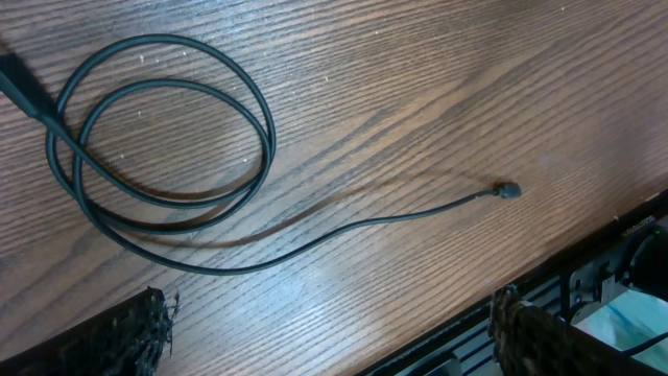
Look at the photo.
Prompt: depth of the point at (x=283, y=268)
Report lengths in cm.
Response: ~23.3 cm

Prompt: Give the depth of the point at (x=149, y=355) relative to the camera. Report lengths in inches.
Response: ~3.4 in

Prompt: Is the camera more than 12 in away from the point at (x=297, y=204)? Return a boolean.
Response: false

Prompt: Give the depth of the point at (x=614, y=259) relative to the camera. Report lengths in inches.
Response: ~12.9 in

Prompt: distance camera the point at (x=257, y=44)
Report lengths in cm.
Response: ~18.5 cm

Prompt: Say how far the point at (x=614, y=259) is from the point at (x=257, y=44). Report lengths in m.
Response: ~0.375 m

